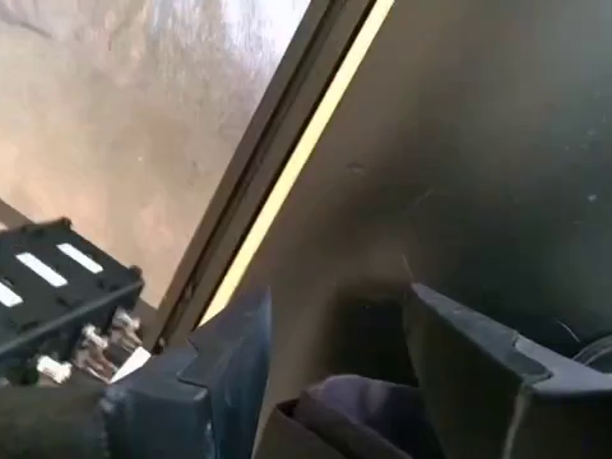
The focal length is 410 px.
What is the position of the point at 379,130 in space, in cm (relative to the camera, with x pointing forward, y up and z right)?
(15.2, 3.6, 2.7)

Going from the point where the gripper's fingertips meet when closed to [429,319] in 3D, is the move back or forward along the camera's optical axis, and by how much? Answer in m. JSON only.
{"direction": "back", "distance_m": 0.021}

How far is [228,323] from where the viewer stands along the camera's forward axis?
80 mm

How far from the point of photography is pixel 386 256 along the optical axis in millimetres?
160

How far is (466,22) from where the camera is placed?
0.451 feet

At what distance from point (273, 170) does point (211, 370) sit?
0.112 meters

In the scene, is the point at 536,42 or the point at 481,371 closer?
the point at 481,371

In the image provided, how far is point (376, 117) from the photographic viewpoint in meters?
0.152

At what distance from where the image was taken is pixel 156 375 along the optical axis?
6.1cm

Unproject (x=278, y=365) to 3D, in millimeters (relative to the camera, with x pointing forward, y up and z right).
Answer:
(184, -60, -12)

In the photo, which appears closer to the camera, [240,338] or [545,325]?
[240,338]

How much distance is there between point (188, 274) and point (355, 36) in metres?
0.120

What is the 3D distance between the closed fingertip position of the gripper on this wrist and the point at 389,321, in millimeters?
63

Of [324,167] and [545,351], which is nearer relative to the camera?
[545,351]

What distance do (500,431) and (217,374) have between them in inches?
1.76

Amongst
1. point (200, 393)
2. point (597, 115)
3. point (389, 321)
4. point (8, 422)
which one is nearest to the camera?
point (8, 422)

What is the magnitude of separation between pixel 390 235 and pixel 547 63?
0.250ft

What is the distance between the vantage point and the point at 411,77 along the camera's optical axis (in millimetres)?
146

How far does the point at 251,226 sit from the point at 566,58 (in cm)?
12.6

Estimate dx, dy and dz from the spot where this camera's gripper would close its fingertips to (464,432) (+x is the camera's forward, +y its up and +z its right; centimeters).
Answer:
(-3.4, -1.8, 1.8)

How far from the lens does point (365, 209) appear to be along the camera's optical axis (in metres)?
0.159

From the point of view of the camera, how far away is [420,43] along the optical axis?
0.143 metres

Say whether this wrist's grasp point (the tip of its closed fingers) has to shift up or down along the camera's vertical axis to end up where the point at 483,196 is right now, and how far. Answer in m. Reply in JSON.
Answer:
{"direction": "up", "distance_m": 0.031}

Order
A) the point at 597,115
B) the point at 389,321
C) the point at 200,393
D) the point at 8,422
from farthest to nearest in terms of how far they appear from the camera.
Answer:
the point at 389,321 → the point at 597,115 → the point at 200,393 → the point at 8,422

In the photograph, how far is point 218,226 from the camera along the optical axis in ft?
0.581

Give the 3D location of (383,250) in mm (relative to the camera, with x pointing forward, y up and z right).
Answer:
(160, -8, 30)
